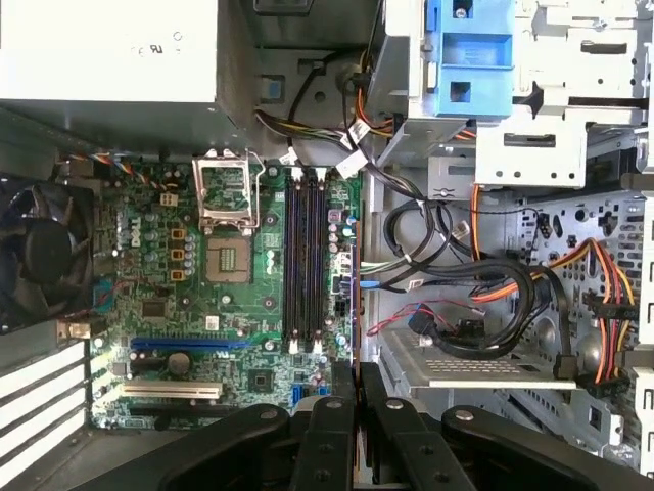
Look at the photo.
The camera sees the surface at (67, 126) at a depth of 10.7 in.
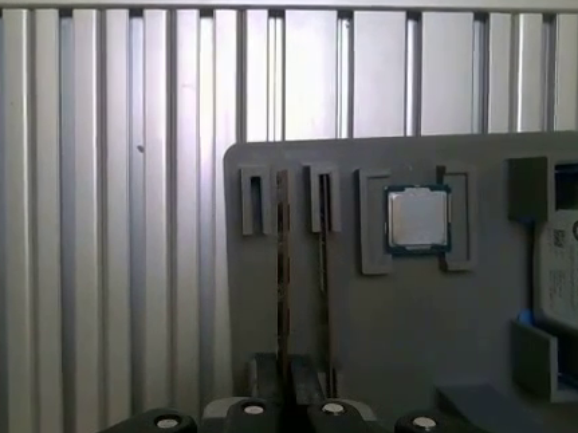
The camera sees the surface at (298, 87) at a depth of 11.8 in.
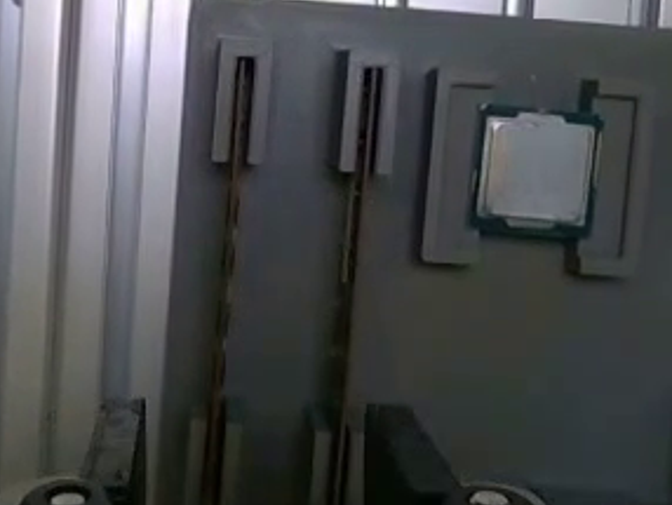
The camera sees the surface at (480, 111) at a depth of 10.8 in.
